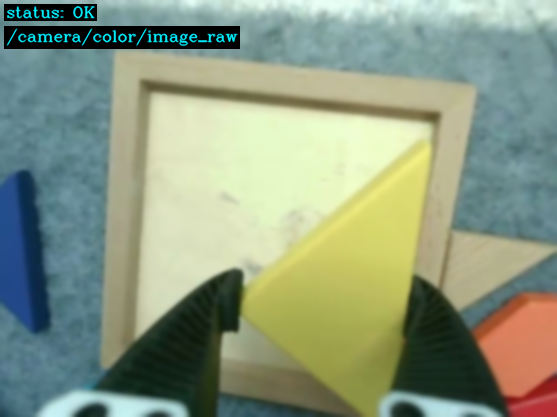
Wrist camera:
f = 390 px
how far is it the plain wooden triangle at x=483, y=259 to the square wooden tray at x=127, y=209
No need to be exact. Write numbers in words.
one hundred twenty-five millimetres
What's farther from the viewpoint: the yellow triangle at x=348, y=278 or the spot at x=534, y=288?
the spot at x=534, y=288
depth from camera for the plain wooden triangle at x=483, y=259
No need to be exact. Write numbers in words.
one hundred twenty-nine millimetres
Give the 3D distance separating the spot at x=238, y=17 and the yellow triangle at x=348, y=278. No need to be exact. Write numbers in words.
ninety-eight millimetres
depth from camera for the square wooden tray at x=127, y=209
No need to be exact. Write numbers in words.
one hundred forty-four millimetres
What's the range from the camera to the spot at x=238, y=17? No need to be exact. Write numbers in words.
one hundred thirty-eight millimetres
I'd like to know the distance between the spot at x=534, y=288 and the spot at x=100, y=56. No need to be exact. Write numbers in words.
one hundred seventy-seven millimetres
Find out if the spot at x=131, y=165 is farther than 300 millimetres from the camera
no
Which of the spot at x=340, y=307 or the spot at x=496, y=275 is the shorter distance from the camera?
the spot at x=340, y=307
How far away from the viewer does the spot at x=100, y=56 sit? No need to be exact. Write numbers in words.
one hundred forty-six millimetres
